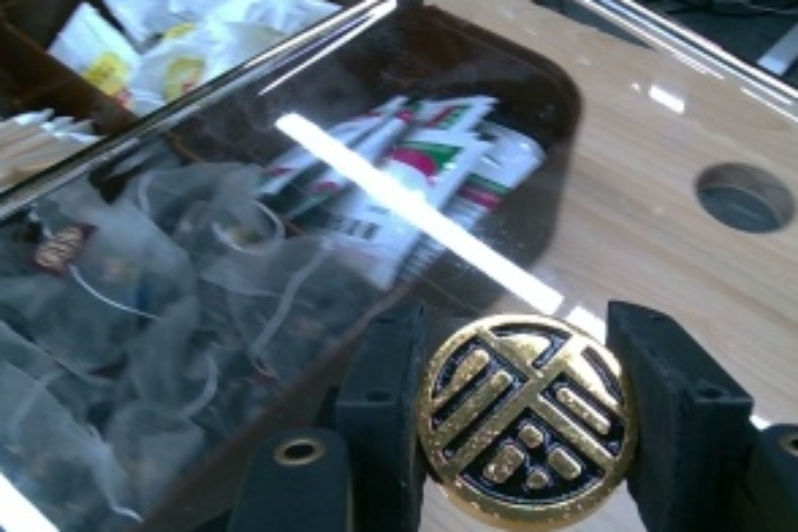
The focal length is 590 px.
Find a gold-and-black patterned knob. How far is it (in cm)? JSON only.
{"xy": [527, 427], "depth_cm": 8.7}
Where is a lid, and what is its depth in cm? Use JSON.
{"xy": [134, 310], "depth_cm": 17.5}
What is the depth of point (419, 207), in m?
0.216
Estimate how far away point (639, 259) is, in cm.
26.9
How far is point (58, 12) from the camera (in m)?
0.281
